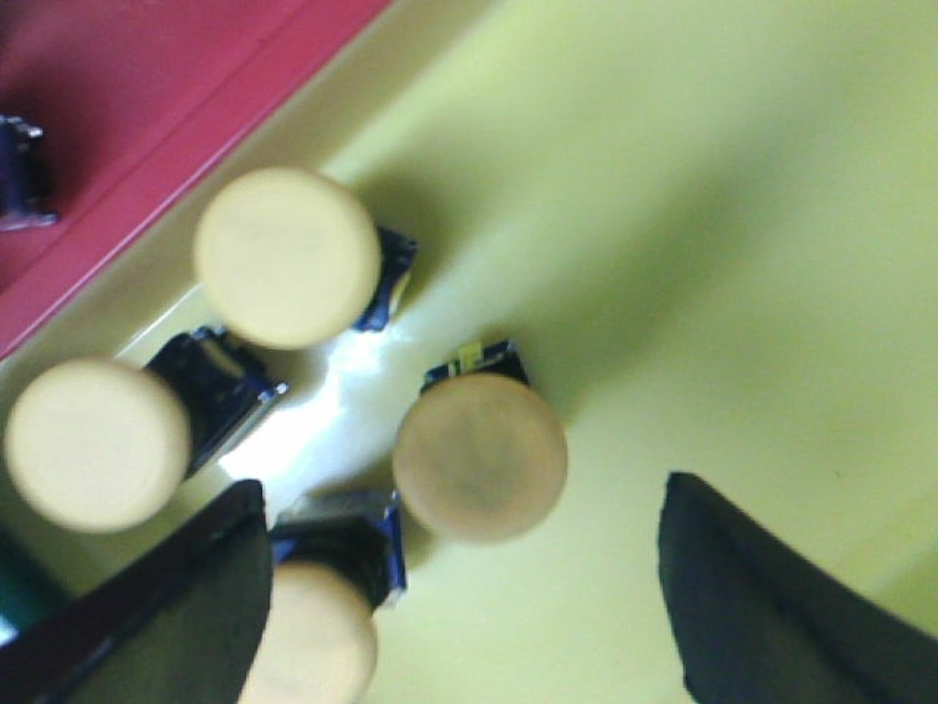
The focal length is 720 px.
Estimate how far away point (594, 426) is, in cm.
23.0
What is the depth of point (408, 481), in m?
0.15
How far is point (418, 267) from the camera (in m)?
0.23
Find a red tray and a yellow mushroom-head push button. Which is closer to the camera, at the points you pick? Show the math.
Red tray: pixel (141, 88), depth ≈ 22.6 cm
Yellow mushroom-head push button: pixel (287, 248), depth ≈ 15.4 cm
Compare the depths: 15.4 < 22.6
Closer to the camera: yellow mushroom-head push button
